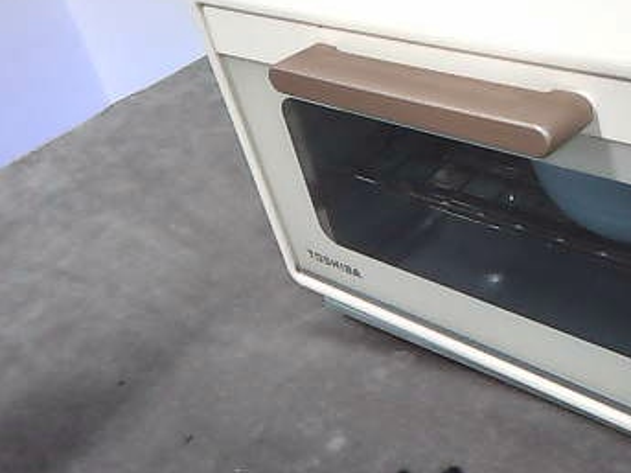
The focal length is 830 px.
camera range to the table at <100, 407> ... 495 millimeters
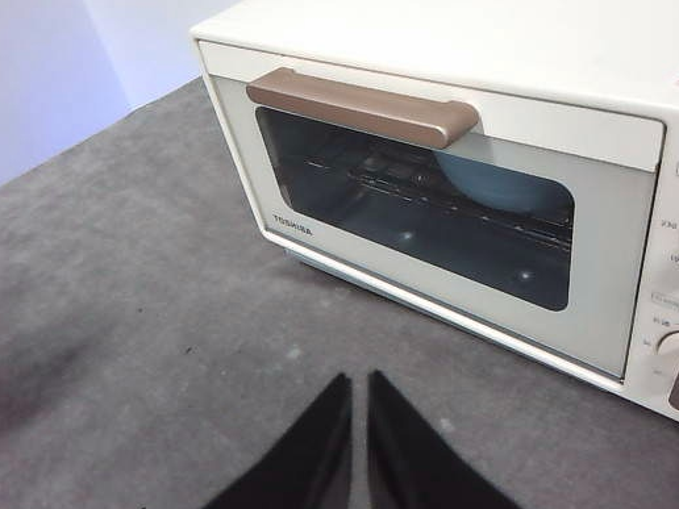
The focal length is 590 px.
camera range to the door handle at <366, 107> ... 294 millimeters
